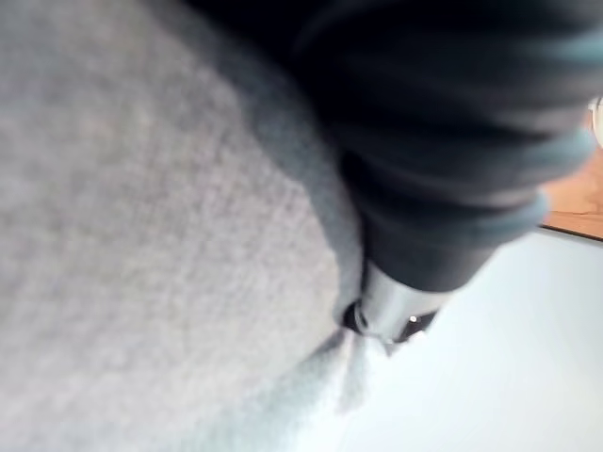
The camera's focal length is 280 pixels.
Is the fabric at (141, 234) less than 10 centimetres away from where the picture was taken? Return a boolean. true
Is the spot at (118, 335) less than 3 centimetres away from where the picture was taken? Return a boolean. false
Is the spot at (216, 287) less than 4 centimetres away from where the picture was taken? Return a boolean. false
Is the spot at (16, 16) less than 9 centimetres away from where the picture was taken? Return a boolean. true
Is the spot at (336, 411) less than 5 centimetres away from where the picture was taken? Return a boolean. false
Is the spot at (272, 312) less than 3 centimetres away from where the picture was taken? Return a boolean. false
